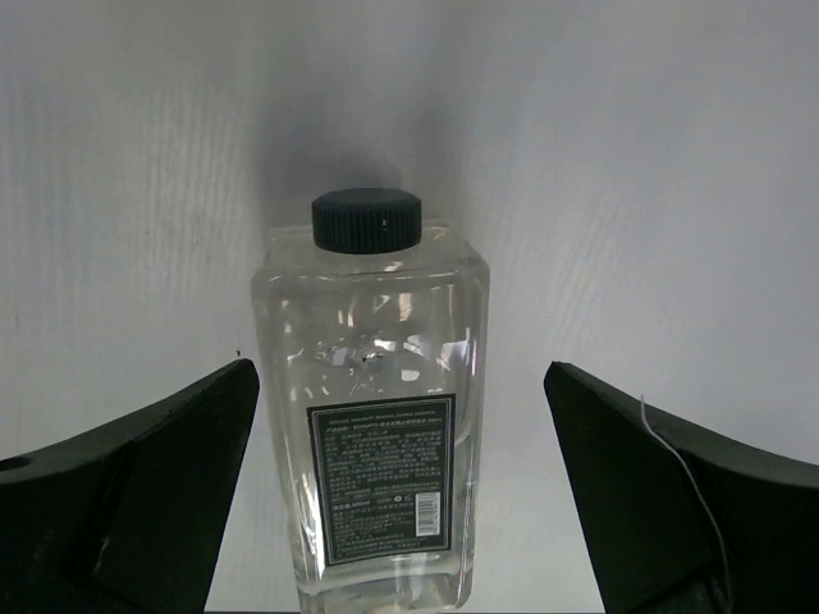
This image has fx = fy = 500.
The bottle near (371, 303) sideways from the fingers: how far (cm)?

1.1 cm left

Along the line the hand is pointing, how far ahead of the fingertips does the bottle near (371, 303) lie (cm)?

2.5 cm

